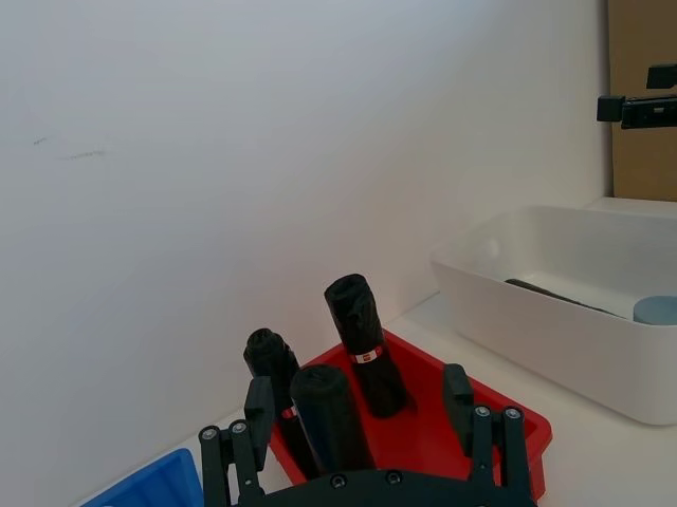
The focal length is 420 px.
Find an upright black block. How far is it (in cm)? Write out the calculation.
Pixel: (329, 417)
Opposite edges: (303, 428), (357, 411)
Size in pixels = sqrt((357 - 303)**2 + (428 - 411)**2) = 57 px
True size ~ 3.8 cm
Depth = focal length * true size / size in pixels = 420 * 3.8 / 57 = 28.0 cm
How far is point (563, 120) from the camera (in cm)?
76.4
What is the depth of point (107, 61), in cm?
41.1
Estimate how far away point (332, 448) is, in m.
0.286
